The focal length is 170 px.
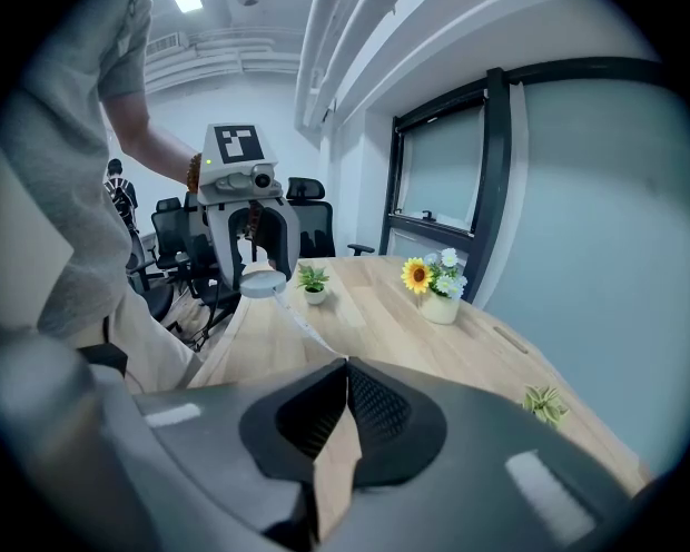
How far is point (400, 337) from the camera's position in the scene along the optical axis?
0.358 metres

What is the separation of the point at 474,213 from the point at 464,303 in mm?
476

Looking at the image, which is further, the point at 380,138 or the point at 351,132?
the point at 351,132

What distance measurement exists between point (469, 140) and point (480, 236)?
544 mm

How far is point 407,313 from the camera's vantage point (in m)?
0.439

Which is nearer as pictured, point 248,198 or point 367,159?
point 248,198

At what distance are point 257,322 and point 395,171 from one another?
4.628 ft

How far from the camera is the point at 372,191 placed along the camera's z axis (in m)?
1.280

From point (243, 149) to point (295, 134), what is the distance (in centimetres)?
229.9

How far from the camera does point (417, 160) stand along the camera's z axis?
3.416 ft

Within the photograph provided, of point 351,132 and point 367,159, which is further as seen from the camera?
point 351,132

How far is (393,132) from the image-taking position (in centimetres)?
109.1

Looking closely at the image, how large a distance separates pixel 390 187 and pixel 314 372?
148.5 cm

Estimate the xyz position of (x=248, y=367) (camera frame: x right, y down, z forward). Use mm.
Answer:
(-176, 167, 261)

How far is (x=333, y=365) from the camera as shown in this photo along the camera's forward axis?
10.0cm

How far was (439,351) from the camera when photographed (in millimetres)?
317

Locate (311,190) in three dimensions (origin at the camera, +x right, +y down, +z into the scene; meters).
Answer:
(-0.265, -0.661, 1.215)

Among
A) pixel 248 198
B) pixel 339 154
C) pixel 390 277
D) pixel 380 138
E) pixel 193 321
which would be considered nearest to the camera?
pixel 248 198

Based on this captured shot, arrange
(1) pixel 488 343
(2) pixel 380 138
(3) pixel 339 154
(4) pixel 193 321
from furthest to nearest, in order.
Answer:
(3) pixel 339 154 → (4) pixel 193 321 → (2) pixel 380 138 → (1) pixel 488 343

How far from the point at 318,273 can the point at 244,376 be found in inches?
11.67

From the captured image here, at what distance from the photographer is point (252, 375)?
249 millimetres

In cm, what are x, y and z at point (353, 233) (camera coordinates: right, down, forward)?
(7.2, -37.5, 144.3)

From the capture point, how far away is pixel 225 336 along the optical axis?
31.8cm
